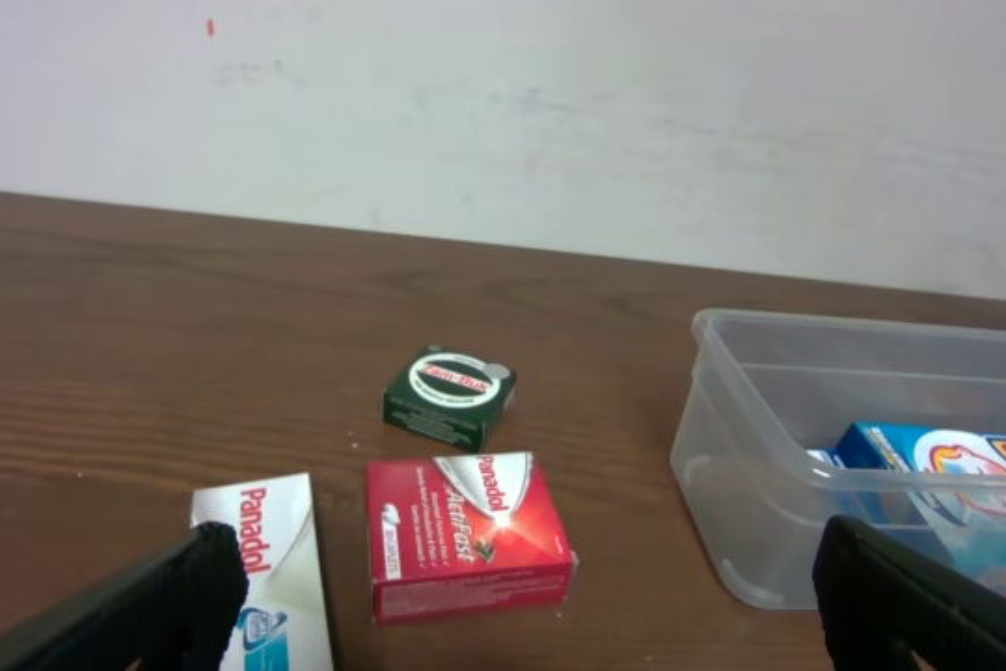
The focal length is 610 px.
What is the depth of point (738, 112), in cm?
56.3
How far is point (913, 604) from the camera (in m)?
0.072
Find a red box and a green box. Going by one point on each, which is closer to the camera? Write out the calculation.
Red box: pixel (470, 552), depth: about 26.1 cm
Green box: pixel (446, 397), depth: about 35.8 cm
Compare the depths: 26.1 < 35.8
Answer: red box
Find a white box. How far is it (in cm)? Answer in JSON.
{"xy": [280, 632], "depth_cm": 22.1}
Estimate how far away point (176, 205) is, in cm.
58.2
